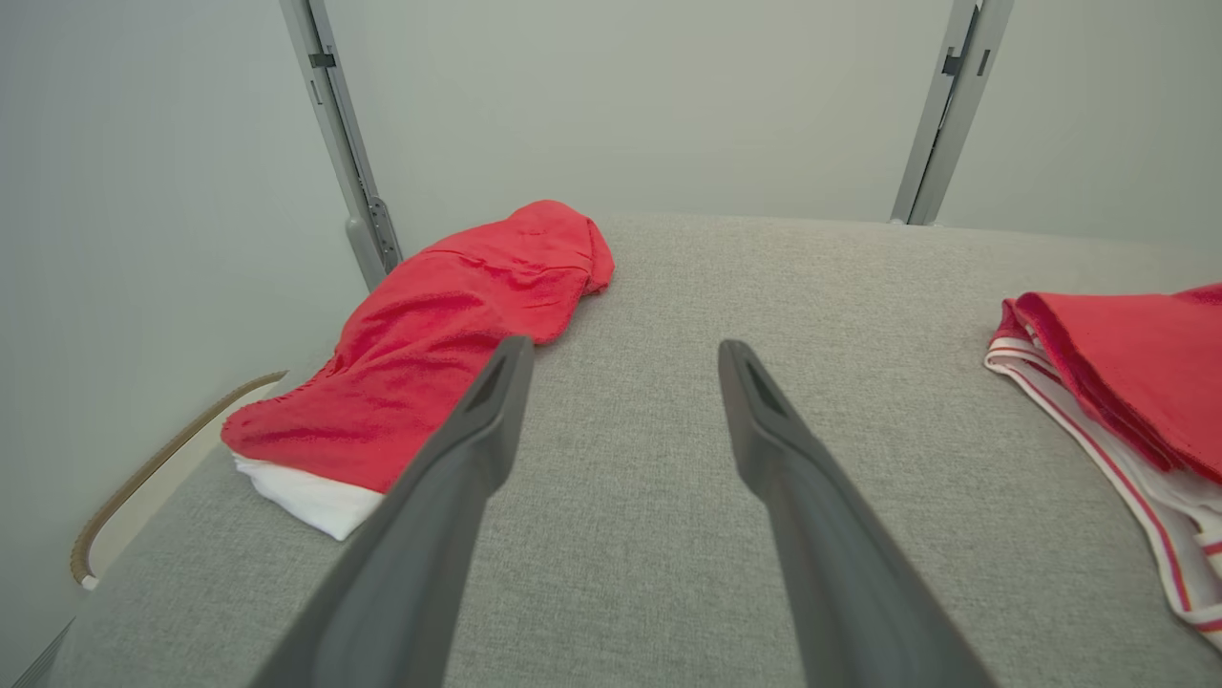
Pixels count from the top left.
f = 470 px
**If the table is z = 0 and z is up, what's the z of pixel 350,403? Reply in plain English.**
Measured up from the table, pixel 350,403 is at 2.8 cm.

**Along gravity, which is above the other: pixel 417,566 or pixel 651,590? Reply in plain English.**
Of pixel 417,566 and pixel 651,590, pixel 417,566 is higher.

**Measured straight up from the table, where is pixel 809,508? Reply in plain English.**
Relative to the table, the height of pixel 809,508 is 13.4 cm.

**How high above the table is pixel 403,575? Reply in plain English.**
Measured up from the table, pixel 403,575 is at 13.9 cm.

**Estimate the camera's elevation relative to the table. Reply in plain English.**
The lens's height over the table is 19.9 cm.

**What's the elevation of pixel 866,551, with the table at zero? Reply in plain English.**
Pixel 866,551 is 13.7 cm above the table.

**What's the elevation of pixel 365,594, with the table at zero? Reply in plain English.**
Measured up from the table, pixel 365,594 is at 14.1 cm.

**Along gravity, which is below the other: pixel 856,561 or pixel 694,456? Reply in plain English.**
The one that's lower is pixel 694,456.

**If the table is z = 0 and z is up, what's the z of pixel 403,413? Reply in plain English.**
Measured up from the table, pixel 403,413 is at 2.1 cm.

